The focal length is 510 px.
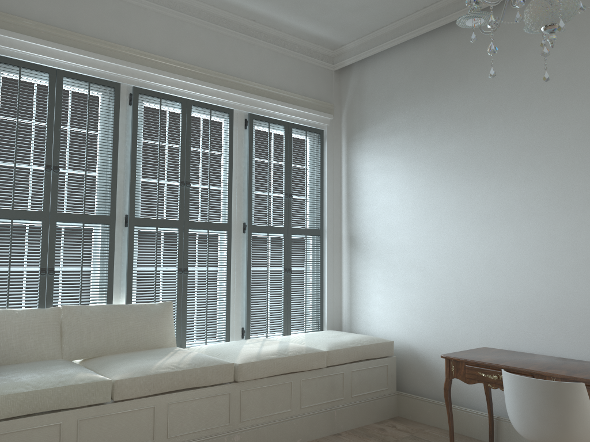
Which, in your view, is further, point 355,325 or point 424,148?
point 355,325

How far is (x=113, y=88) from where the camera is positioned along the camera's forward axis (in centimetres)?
370

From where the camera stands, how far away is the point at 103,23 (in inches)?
144

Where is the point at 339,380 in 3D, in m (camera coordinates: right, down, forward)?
(0.34, 1.20, 3.84)

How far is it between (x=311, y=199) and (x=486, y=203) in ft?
5.40

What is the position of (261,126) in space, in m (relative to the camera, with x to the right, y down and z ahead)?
(-0.30, -0.84, 4.54)

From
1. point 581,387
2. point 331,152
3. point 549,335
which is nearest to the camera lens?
point 581,387

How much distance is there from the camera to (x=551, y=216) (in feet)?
11.3

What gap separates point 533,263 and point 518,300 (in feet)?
0.91

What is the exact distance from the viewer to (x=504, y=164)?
3.72m

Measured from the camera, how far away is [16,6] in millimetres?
3301

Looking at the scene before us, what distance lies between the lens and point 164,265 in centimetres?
381

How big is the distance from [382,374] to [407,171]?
1.72m

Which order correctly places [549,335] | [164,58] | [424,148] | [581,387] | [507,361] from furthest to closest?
[424,148] > [164,58] > [549,335] > [507,361] > [581,387]

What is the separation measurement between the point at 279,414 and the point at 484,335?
62.9 inches

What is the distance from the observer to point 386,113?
4630mm

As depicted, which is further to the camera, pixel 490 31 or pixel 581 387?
pixel 581 387

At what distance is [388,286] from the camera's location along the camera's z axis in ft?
14.8

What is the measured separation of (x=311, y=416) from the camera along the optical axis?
3.64 m

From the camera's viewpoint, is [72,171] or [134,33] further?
[134,33]

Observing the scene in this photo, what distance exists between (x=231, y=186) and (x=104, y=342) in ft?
5.14

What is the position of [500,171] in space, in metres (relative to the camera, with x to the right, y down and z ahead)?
(1.50, -0.37, 3.74)

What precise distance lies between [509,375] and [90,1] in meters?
3.58
